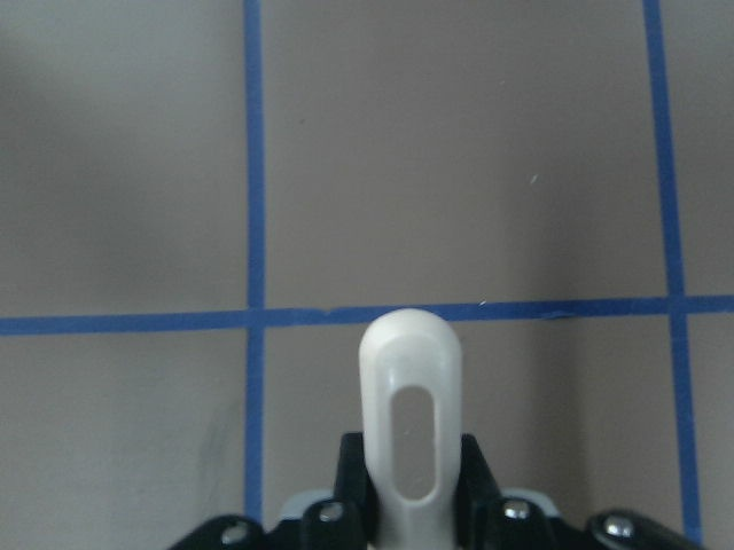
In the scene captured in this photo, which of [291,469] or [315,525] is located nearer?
[315,525]

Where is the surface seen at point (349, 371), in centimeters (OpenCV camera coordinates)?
(-1.1, 5.3, 29.9)

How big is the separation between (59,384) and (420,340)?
0.259 m

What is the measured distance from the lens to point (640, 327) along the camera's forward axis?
0.299m

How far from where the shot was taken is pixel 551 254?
0.997 feet

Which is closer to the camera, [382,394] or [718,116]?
[382,394]

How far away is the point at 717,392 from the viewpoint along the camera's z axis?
29.5cm

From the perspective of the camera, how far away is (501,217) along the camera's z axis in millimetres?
306

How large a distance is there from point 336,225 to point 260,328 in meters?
0.073

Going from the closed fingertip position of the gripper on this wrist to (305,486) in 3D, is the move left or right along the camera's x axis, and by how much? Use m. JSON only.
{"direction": "left", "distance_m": 0.047}

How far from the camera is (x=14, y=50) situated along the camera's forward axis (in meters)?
0.320

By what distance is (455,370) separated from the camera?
0.132m

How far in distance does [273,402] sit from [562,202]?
0.657ft

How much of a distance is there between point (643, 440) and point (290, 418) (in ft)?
0.642

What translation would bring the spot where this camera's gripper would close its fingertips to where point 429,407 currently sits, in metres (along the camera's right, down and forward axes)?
(0.017, 0.004, 0.092)

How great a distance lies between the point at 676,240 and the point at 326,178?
0.204 metres

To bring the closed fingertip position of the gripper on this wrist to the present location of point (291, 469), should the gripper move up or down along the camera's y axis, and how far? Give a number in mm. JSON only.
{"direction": "down", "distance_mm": 49}

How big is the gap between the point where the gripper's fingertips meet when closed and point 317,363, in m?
0.145

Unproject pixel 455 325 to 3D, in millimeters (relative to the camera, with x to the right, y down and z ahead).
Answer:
(49, 28, 300)

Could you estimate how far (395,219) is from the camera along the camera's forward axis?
1.007 feet

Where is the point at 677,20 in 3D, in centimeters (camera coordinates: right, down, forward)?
(18.4, -15.4, 31.6)

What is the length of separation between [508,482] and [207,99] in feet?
0.916

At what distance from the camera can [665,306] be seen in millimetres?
300

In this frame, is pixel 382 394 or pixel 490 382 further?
pixel 490 382

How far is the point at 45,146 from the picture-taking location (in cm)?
31.4
